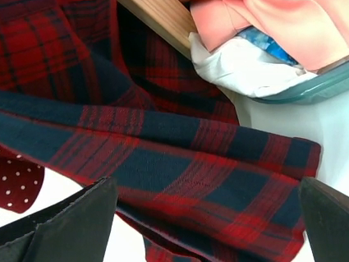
To line up with the red plaid cloth located at (x=150, y=164), the gripper must shift left.
For the fingertips to be even with the red plaid cloth located at (x=150, y=164), the arm must advance 4 cm.
